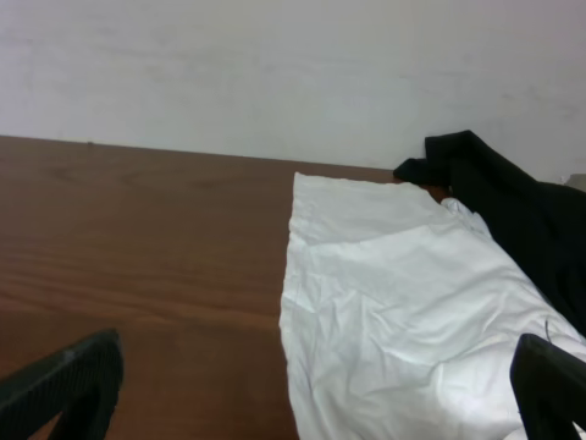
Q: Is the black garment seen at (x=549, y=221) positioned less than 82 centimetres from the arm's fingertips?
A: Yes.
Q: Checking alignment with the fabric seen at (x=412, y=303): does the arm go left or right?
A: Right.
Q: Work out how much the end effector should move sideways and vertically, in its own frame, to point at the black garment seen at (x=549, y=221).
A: 24.5 centimetres right, then 10.6 centimetres down.
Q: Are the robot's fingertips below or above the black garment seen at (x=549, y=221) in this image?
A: Below.
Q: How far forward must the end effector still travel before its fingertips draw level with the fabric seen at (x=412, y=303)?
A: 21.9 centimetres.
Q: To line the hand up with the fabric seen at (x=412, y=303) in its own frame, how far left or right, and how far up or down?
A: 8.3 centimetres right, then 14.5 centimetres down.
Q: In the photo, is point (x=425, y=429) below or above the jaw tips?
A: Below.
